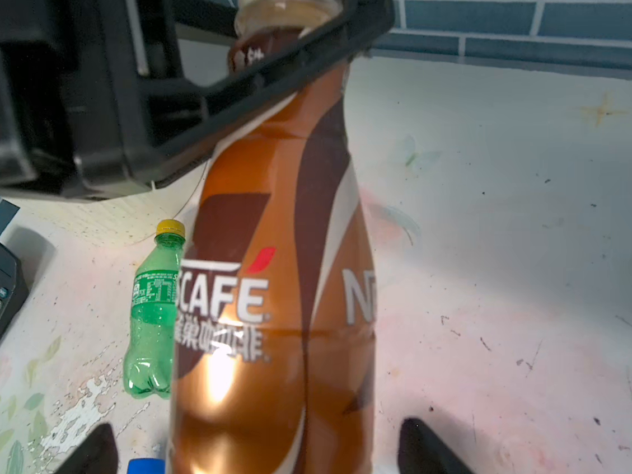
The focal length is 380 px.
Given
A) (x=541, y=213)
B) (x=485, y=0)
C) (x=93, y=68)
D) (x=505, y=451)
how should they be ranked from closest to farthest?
(x=93, y=68)
(x=505, y=451)
(x=541, y=213)
(x=485, y=0)

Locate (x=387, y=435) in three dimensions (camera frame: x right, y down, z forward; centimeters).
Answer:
(4.9, 13.6, 29.6)

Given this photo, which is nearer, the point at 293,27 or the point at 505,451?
the point at 293,27

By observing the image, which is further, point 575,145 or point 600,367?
point 575,145

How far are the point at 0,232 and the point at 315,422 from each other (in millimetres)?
715

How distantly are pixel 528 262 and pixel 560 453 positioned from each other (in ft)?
0.401

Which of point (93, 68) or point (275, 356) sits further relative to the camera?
point (275, 356)

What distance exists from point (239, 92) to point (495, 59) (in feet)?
1.406

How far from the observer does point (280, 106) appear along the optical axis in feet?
0.320

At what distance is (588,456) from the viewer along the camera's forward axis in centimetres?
27.0

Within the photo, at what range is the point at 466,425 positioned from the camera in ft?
0.949

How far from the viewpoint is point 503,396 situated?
0.292 metres

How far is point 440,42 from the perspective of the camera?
1.467 feet

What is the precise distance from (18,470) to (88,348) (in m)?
0.128

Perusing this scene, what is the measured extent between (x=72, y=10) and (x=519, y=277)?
333 mm

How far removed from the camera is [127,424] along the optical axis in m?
0.344

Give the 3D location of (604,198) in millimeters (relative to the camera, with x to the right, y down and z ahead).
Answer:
(217, -29, 332)

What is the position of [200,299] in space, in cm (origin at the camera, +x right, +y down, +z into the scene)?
(-2.9, 1.5, 9.3)

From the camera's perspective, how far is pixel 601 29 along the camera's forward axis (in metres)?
0.370

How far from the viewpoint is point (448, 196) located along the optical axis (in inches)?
14.31

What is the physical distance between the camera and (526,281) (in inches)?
12.60

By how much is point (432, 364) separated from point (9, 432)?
44.1 cm

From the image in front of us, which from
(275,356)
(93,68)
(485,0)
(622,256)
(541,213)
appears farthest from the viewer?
(485,0)
